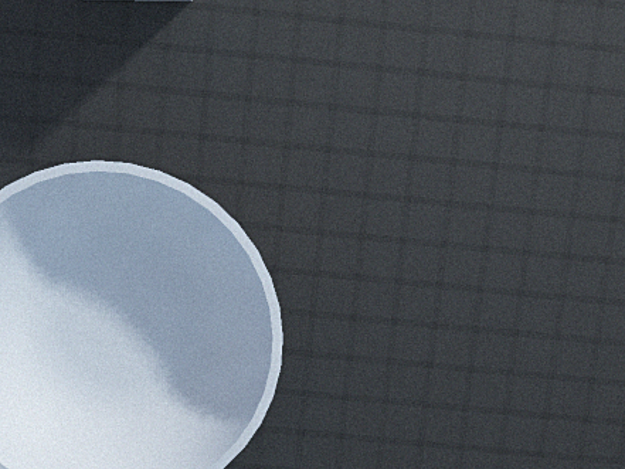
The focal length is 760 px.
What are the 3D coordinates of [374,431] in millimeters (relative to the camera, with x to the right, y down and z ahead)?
(21, 67, 257)

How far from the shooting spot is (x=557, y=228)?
0.248 m

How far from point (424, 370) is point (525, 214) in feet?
0.202

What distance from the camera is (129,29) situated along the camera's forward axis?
0.244 metres

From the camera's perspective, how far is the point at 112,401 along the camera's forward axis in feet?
0.831

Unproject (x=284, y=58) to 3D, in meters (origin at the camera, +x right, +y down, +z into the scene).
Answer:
(-0.009, -0.056, 0.244)

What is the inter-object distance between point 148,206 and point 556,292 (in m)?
0.136

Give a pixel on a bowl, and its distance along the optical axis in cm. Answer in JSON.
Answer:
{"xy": [104, 335], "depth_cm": 25.1}

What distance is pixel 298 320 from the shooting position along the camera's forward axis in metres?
0.253

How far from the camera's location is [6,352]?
0.807ft

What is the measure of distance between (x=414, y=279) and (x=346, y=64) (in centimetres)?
7.4

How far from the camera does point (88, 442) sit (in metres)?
0.247

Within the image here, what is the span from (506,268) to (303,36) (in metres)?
0.100

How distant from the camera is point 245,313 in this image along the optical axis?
240 millimetres

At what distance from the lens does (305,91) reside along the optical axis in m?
0.245
